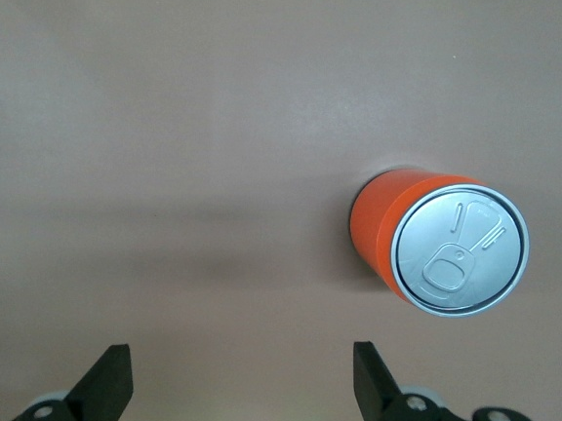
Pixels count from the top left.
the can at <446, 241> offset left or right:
right: 22 centimeters
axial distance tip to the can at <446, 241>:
27 centimeters
